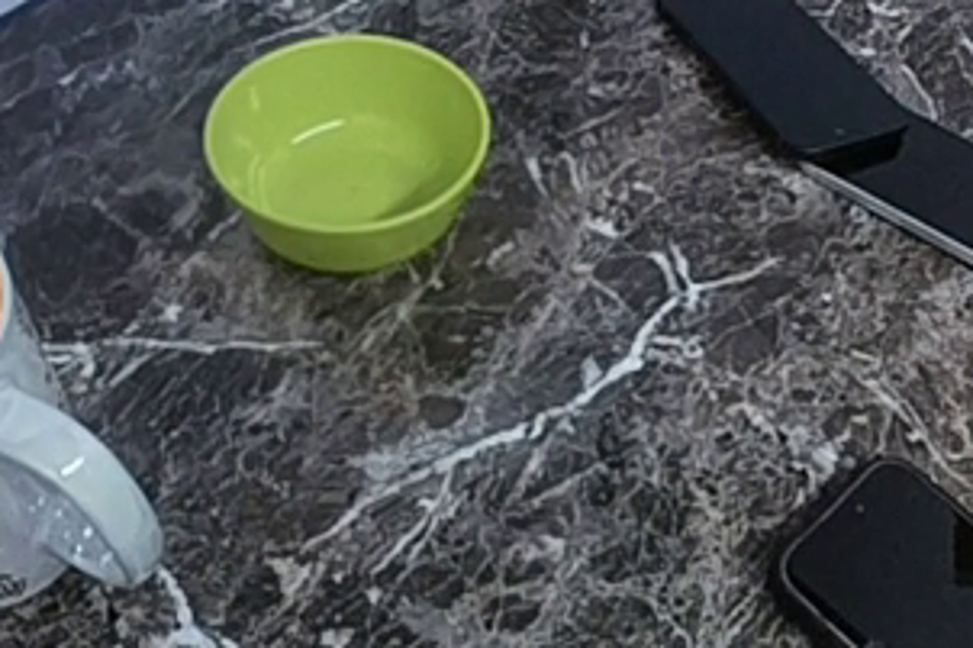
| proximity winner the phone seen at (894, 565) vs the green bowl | phone |
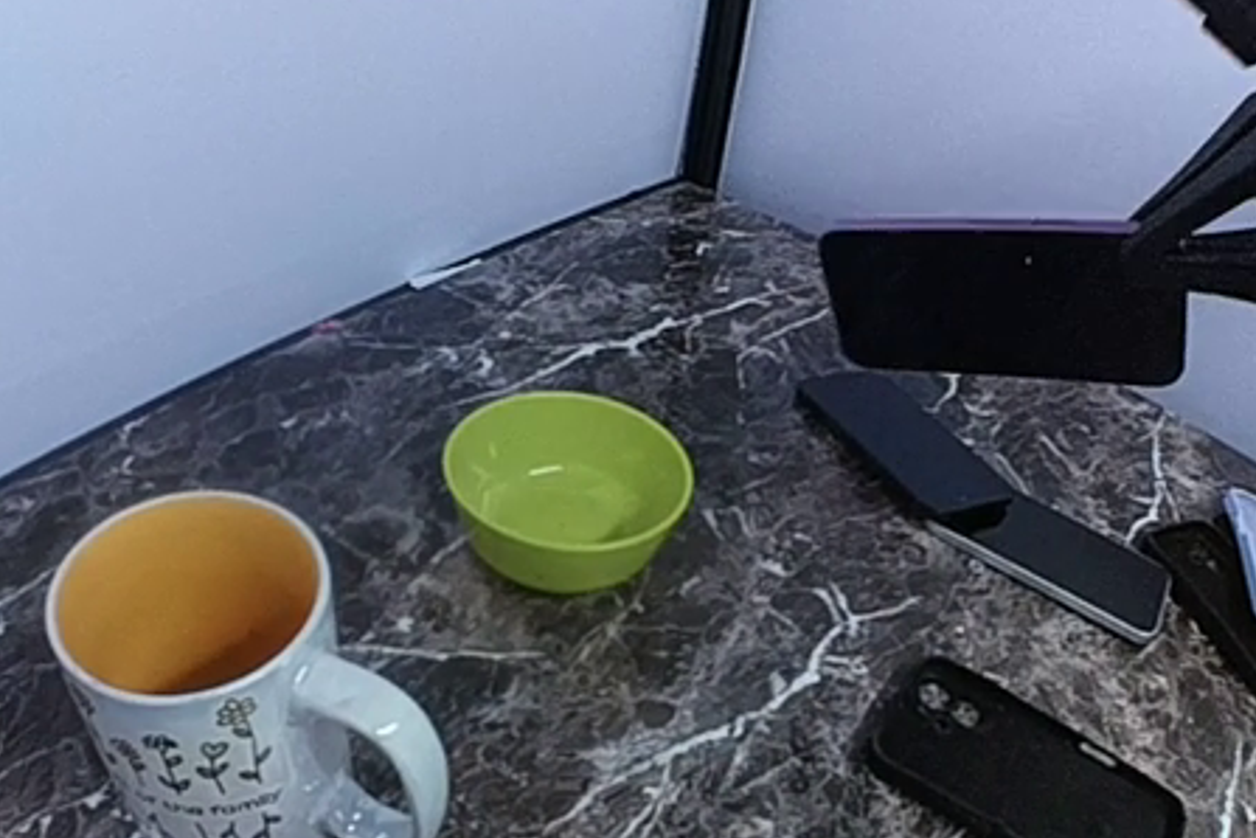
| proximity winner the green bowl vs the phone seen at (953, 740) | phone |
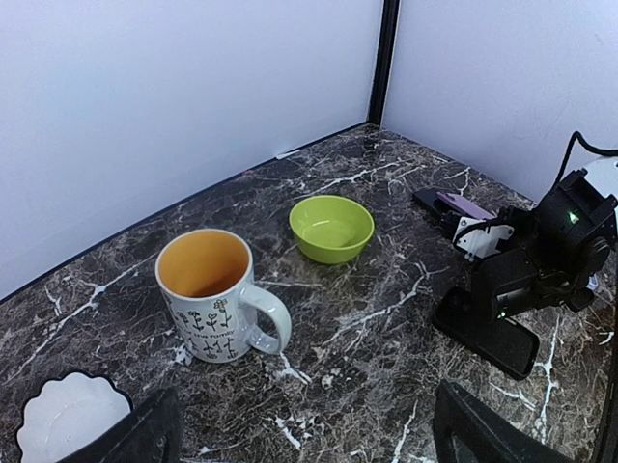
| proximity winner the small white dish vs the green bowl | small white dish |
